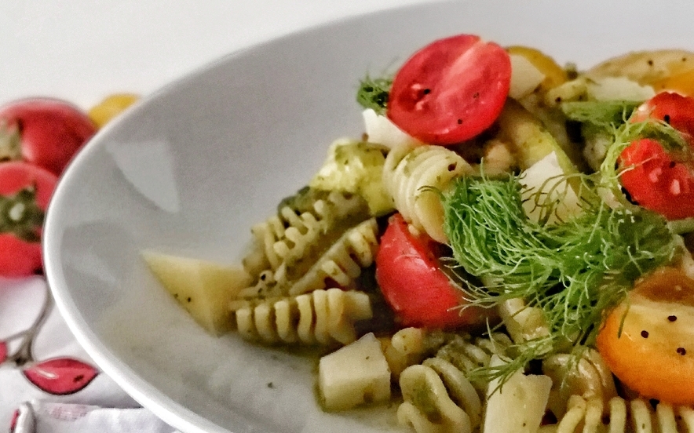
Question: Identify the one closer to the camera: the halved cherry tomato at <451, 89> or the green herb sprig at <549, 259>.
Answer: the green herb sprig

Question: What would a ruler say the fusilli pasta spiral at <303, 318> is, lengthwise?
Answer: ~2.9cm

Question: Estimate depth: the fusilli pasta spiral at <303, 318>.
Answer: ~22.9cm

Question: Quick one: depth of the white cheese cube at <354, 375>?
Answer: ~21.7cm

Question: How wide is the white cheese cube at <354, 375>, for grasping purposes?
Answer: ~1.5cm

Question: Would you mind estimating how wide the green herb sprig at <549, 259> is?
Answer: ~4.3cm

